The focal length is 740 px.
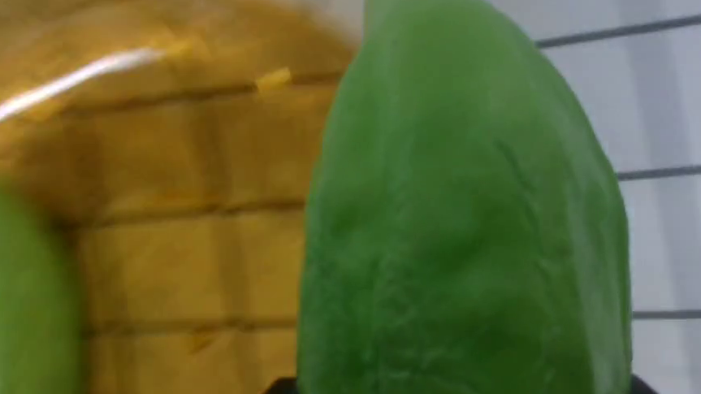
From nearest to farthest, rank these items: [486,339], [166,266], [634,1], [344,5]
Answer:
[486,339] → [634,1] → [344,5] → [166,266]

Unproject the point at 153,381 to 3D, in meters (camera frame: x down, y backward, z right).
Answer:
(0.064, -0.262, -0.068)

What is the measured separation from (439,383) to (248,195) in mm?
171

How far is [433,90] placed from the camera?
0.089 meters

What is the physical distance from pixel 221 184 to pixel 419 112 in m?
0.168

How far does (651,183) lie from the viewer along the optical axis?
0.201 meters

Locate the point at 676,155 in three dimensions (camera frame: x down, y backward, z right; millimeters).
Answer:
(-12, -198, 90)

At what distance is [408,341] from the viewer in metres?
0.081

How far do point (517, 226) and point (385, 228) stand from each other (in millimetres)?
15

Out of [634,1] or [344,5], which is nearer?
[634,1]

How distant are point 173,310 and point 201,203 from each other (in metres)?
0.039

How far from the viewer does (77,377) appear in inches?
10.35

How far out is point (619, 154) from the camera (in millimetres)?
204

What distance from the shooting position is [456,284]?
8.2 cm

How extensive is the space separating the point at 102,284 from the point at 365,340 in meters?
0.203

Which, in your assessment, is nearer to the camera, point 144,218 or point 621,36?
point 621,36

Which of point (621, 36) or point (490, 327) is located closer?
point (490, 327)

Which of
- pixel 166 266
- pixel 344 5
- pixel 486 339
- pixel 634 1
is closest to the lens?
pixel 486 339

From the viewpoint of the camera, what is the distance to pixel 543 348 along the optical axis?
0.080 metres

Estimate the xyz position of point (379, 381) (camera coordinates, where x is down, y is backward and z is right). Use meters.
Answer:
(0.021, -0.082, 0.003)

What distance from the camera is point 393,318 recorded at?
0.082 metres

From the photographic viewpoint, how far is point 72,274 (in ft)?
0.876

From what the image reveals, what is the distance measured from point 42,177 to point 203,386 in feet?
0.296
